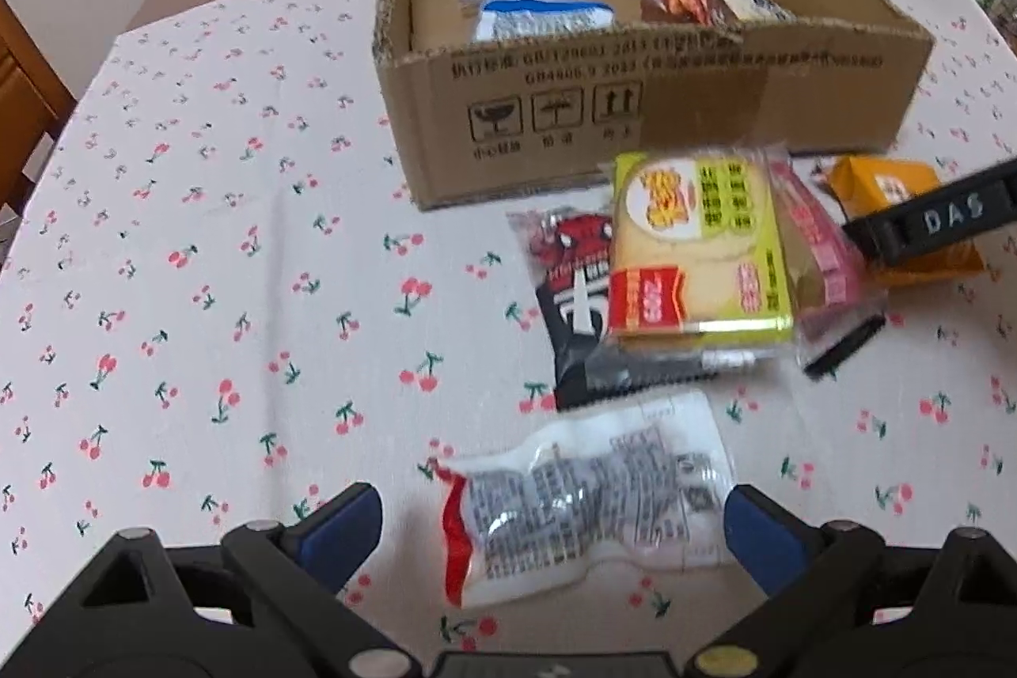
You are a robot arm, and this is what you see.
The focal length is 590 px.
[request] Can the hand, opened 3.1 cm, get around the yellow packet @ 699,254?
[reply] no
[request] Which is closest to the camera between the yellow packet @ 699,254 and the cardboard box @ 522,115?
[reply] the yellow packet
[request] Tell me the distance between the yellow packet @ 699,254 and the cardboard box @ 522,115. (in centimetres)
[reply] 8.7 cm
